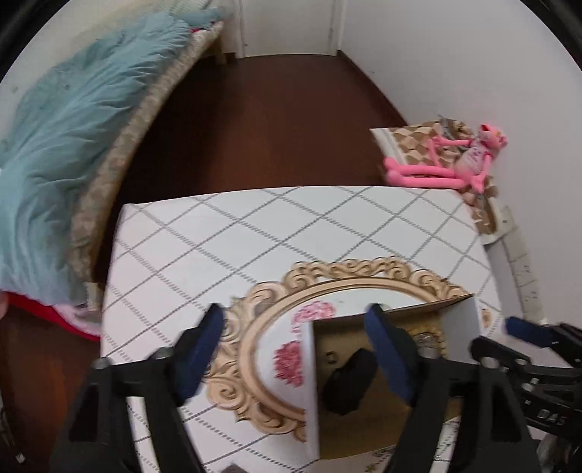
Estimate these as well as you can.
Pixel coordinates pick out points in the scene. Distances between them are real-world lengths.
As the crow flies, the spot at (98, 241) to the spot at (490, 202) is 110.0 centimeters.
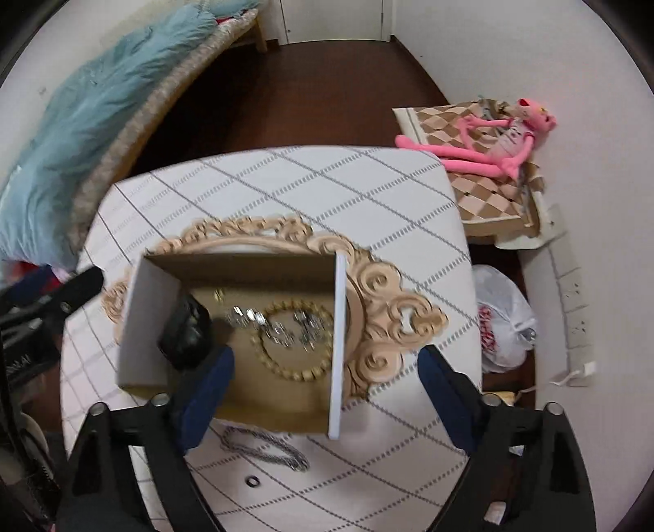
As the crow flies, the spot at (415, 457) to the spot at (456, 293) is 16.2 centimeters.
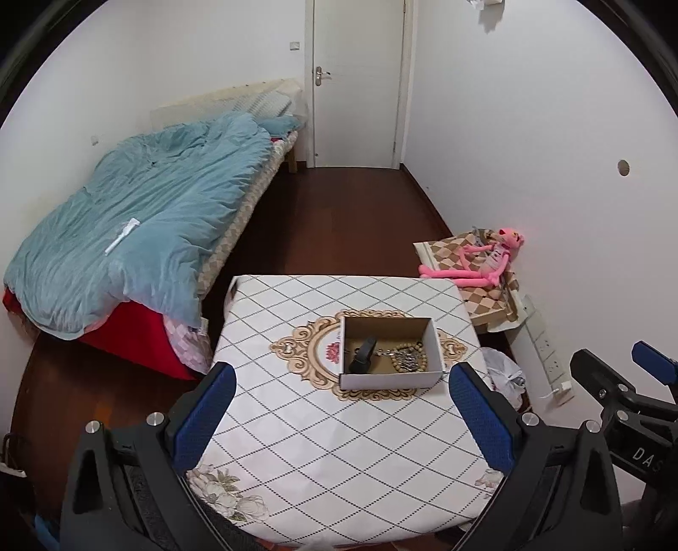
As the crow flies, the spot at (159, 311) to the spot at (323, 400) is 43.6 centimeters.
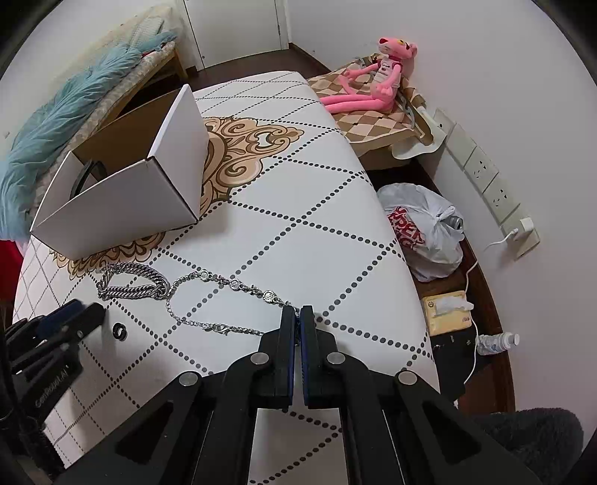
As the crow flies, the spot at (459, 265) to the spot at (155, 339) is 70.5 centimeters.
